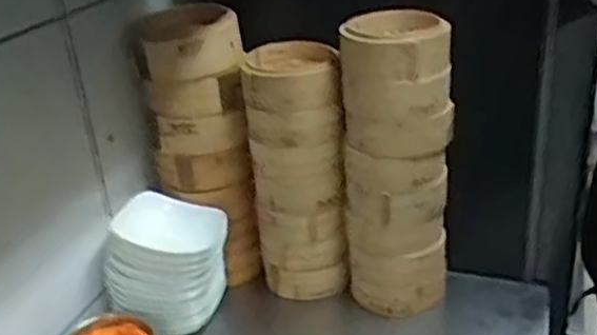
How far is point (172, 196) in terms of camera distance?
1144mm

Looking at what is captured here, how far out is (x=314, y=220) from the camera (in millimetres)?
1087

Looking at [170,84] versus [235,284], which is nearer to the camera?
[170,84]

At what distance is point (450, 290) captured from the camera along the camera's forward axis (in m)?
1.162

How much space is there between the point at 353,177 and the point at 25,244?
21.59 inches

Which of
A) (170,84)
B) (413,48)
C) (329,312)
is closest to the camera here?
(413,48)

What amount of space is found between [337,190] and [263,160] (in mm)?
125

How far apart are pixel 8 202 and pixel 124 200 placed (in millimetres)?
187

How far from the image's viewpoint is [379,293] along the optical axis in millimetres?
1128

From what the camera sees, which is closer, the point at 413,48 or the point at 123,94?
the point at 413,48

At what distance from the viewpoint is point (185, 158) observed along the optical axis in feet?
3.608

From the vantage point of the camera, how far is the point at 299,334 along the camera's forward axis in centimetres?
114.6

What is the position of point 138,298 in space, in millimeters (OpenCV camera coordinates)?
(-247, 202, 1047)

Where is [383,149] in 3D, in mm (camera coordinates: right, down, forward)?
(126, -27, 1000)

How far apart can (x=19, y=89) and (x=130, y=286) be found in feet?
1.122

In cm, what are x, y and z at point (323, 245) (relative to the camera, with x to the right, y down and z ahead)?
(4.1, 12.8, 110.7)

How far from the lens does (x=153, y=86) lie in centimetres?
105.5

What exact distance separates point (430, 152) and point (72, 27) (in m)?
0.550

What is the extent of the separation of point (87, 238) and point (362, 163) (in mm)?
463

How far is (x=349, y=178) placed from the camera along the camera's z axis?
3.397 ft

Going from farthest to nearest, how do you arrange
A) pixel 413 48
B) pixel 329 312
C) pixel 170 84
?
pixel 329 312 > pixel 170 84 > pixel 413 48

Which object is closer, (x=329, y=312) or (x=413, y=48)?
(x=413, y=48)

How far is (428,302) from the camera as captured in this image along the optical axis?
1.153 m
